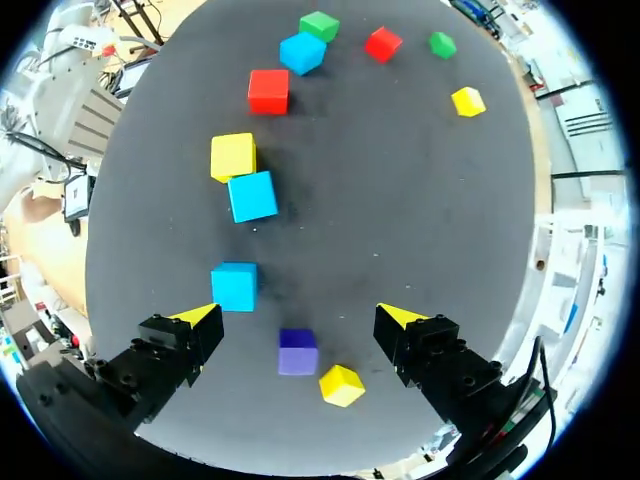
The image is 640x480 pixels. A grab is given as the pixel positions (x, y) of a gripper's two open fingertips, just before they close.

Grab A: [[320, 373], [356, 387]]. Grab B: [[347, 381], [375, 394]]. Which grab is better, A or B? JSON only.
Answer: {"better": "A", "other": "finger_hits_object"}

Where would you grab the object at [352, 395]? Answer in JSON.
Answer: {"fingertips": [[324, 404], [355, 352]]}

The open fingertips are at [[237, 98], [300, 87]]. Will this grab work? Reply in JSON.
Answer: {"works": true}

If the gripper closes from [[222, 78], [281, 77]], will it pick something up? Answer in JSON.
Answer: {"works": false, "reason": "finger_hits_object"}

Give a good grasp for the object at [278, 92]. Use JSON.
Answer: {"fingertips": [[239, 98], [299, 97]]}

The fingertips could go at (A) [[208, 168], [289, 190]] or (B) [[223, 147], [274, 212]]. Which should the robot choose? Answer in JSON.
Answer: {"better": "A", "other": "finger_hits_object"}

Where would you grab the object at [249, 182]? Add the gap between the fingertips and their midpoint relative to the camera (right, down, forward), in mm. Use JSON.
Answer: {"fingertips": [[213, 198], [279, 164]], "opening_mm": 59, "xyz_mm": [-47, -41, 157]}

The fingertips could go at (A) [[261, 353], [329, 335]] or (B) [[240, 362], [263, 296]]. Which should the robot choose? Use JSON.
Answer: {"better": "A", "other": "misses"}

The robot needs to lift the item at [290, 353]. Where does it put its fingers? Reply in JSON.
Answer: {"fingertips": [[266, 344], [324, 346]]}

